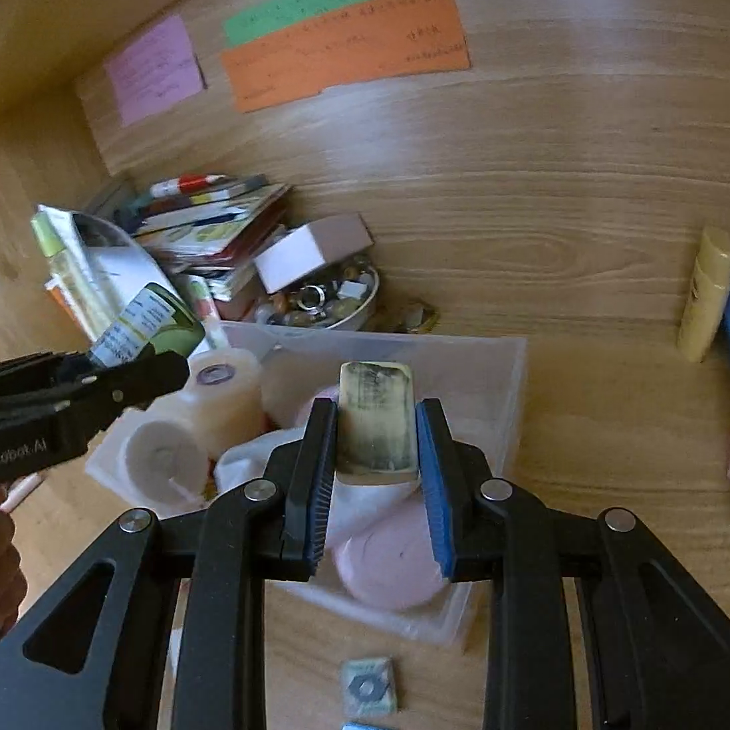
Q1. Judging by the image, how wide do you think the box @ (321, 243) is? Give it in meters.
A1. Around 0.034 m across.

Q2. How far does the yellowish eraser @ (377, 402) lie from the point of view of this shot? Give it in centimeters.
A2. That's 12.3 cm.

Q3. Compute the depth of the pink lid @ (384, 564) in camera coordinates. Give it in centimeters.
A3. Somewhere near 16.5 cm.

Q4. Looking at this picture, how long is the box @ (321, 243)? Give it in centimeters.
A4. About 9.8 cm.

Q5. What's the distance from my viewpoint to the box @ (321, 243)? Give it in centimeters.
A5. Roughly 30.4 cm.

